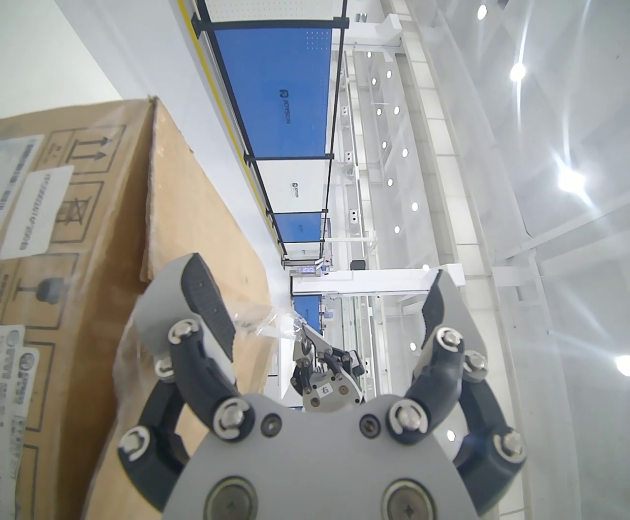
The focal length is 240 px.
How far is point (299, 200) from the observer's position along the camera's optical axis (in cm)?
399.7

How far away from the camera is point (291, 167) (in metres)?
3.20

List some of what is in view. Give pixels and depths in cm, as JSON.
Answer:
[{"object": "box", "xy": [99, 207], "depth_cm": 10.8}]

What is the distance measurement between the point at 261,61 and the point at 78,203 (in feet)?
8.17

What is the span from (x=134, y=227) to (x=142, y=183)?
1.02 inches

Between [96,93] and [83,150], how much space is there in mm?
244

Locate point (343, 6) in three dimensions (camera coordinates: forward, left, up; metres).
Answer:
(1.586, -0.149, 1.835)

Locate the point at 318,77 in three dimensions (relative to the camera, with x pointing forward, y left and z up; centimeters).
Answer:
(207.9, 3.8, 165.1)

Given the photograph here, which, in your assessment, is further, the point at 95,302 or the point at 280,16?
the point at 280,16

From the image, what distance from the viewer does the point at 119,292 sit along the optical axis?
0.11 m

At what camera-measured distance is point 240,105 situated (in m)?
2.30

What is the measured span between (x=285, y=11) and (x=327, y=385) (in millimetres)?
2371

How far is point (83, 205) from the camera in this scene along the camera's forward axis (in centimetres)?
10.8

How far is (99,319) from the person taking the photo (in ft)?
0.33

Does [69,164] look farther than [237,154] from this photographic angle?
No

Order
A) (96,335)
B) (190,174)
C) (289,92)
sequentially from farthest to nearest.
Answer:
(289,92) → (190,174) → (96,335)

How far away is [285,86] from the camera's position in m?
2.14

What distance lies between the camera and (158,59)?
50.46 inches
